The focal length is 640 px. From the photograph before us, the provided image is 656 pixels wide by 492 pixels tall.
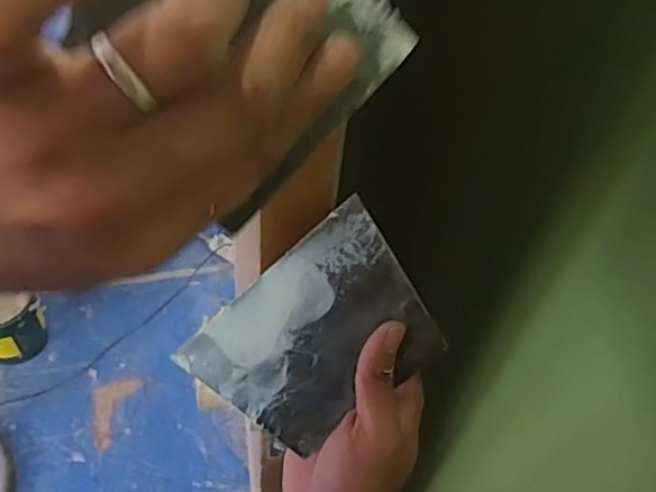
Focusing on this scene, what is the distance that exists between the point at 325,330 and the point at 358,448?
0.224 ft

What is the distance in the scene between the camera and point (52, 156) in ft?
0.526

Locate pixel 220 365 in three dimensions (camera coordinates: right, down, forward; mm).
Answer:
(-64, 71, 379)

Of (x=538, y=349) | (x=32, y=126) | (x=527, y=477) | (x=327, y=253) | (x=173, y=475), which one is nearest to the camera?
(x=32, y=126)

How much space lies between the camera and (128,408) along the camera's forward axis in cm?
168.3

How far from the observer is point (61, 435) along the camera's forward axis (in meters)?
1.596

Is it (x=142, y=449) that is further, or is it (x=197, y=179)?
(x=142, y=449)

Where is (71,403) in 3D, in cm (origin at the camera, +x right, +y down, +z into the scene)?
(-66.7, 41.0, 165.9)

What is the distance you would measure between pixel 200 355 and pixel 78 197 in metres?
0.227

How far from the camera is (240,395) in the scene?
381 mm

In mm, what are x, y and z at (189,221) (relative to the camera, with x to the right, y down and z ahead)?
(-41, -7, 190)

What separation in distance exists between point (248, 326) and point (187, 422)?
56.12 inches

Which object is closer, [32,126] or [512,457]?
[32,126]

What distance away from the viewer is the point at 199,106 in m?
0.172

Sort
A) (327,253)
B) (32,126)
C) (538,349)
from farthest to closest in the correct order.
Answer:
(538,349), (327,253), (32,126)

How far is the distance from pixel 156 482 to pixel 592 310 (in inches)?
50.97

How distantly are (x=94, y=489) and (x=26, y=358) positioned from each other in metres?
0.431

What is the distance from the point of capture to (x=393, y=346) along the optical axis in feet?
1.157

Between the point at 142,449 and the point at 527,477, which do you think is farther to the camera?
the point at 142,449

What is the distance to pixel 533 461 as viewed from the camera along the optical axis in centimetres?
75.3

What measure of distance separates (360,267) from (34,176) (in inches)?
8.68

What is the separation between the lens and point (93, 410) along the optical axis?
1.642 meters

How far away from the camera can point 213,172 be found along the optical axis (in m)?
0.185
